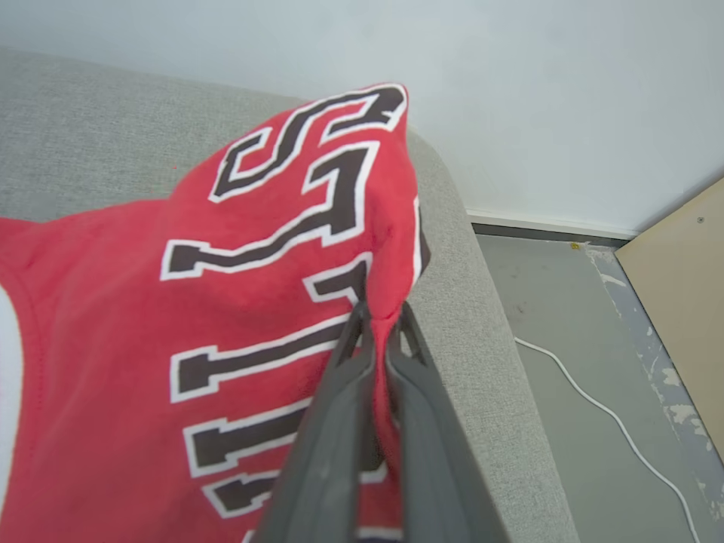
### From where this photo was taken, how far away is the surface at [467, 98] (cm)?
About 52.1 cm from the camera.

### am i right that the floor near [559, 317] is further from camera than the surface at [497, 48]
yes

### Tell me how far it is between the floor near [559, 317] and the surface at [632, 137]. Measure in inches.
I get 13.3 in.

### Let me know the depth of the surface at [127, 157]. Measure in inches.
About 9.3 in from the camera.

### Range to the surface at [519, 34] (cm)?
Looks like 45.5 cm.

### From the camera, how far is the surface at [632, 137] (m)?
I'd say 0.600 m.

